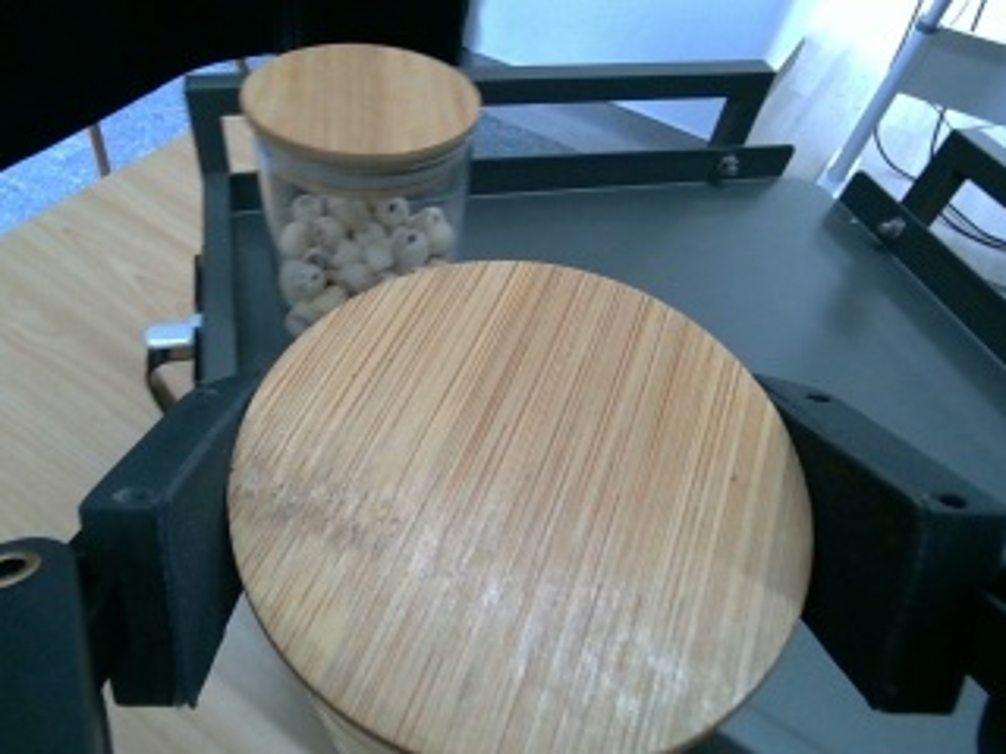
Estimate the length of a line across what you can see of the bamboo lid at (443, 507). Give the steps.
Actual size ≈ 5.7 cm
Opposite edges: (231, 507), (806, 507)
Apparent size = 806 - 231 = 575 px
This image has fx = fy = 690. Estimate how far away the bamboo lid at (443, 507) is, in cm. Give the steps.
Distance = focal length * actual size / apparent size = 690 * 5.7 / 575 = 6.8 cm
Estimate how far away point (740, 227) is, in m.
0.315
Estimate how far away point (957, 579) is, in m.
0.061
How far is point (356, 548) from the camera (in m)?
0.064
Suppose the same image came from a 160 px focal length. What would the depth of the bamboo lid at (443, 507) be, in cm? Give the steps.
Distance = focal length * actual size / apparent size = 160 * 5.7 / 575 = 1.6 cm
